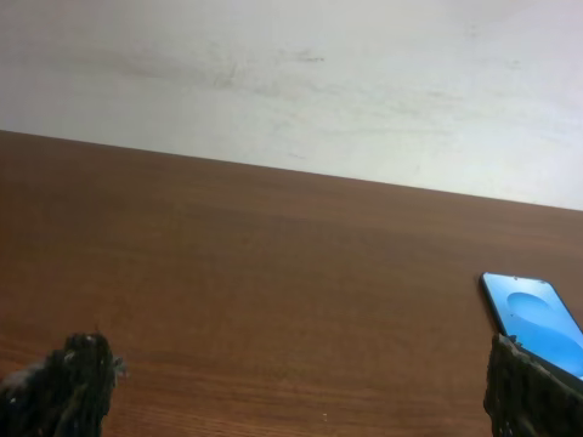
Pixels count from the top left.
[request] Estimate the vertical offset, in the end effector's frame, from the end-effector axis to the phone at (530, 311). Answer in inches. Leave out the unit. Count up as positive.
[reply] -6.7
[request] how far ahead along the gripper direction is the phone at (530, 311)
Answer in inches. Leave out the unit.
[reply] 8.9
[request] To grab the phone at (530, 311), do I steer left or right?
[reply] right
